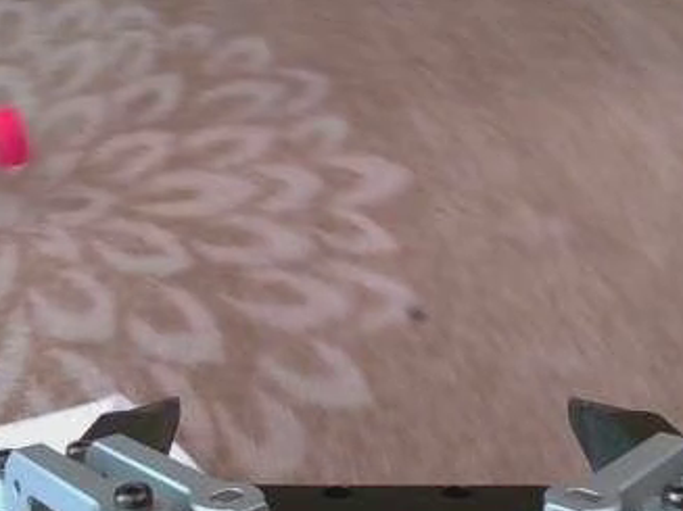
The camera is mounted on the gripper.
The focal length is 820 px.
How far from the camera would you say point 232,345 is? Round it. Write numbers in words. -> Thirty-nine centimetres
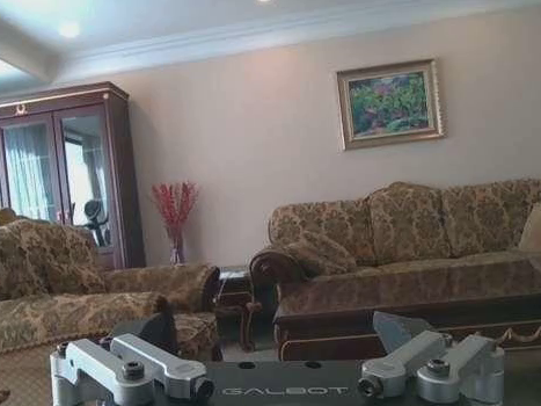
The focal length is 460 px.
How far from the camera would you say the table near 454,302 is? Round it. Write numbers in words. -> One hundred sixty-two centimetres
